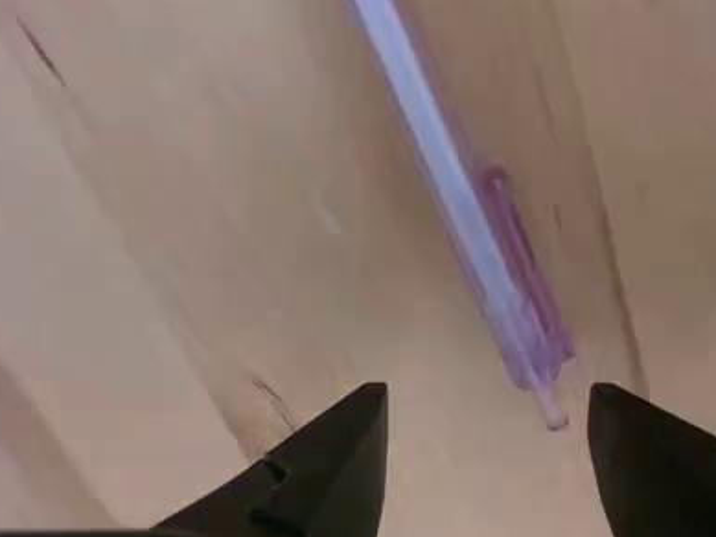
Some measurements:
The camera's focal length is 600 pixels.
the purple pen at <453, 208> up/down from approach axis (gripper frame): Up 34 millimeters.
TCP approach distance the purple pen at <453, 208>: 11 millimeters.
